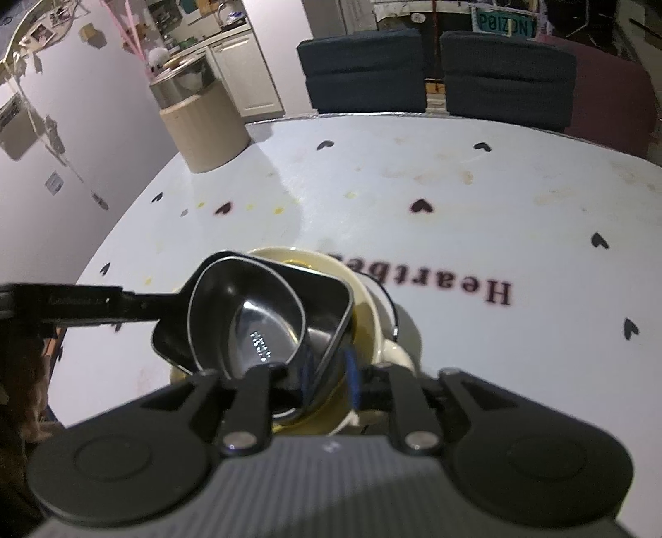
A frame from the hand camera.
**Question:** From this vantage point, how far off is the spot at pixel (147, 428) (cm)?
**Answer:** roughly 5.4 centimeters

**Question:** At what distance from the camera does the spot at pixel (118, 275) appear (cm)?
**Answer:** roughly 38.2 centimeters

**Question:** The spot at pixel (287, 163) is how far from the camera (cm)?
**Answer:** roughly 42.0 centimeters

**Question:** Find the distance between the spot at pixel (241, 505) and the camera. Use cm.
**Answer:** roughly 4.0 centimeters

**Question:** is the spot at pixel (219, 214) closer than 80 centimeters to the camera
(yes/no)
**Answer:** yes

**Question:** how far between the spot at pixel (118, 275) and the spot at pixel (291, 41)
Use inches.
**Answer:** roughly 78.4 inches

